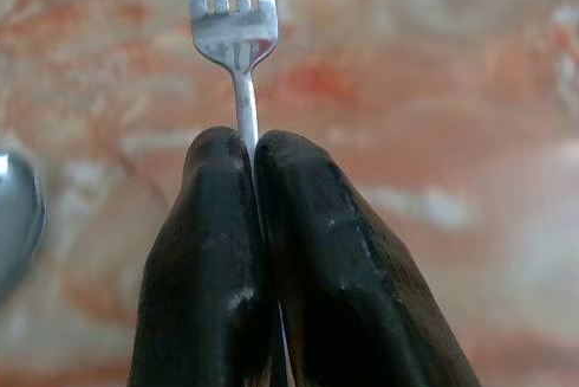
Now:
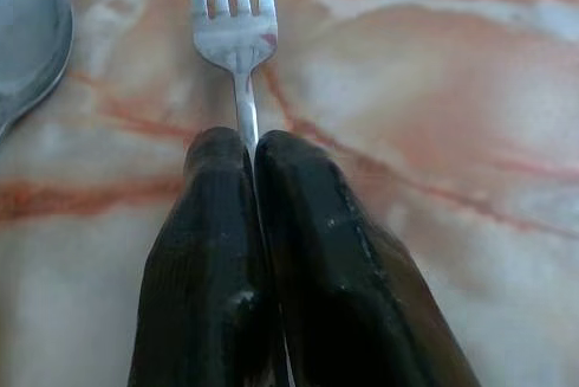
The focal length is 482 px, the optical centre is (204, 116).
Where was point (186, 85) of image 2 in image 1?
[135, 272]
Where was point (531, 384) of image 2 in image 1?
out of view
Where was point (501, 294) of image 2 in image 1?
out of view
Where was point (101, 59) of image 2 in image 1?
[67, 245]
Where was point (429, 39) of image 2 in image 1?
hidden
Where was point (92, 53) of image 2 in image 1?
[60, 239]
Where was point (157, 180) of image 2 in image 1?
[104, 365]
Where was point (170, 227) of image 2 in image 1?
on the gripper
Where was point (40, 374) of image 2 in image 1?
out of view
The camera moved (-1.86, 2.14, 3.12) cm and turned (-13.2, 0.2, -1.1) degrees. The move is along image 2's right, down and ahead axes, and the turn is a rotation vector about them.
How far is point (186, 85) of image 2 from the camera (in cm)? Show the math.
Same point in image 1: (135, 272)
Lens distortion: small
Without the rotation = (135, 272) rotated by (13.2, -0.2, 1.1) degrees = (135, 155)
Shift in y = 155 - 85 = 70 px
Pixels from centre = 155 - 116 = 39 px
Depth = (focal length * move down - pixels from centre * move ahead) / shift = (482 * 2.14 - 39 * 3.12) / 70 = (1031.48 - 121.68) / 70 = 909.8 / 70 = 13.0 cm
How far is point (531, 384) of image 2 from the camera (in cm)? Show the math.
Same point in image 1: out of view, so can't triangulate
Depth by eye: about 8.2 cm
